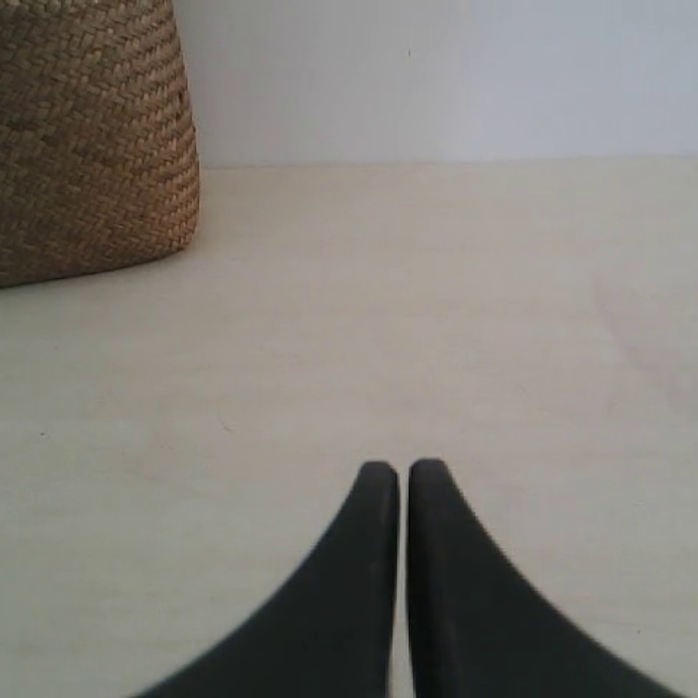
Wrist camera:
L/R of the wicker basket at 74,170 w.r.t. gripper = Left.
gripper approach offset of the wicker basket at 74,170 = 37 cm.
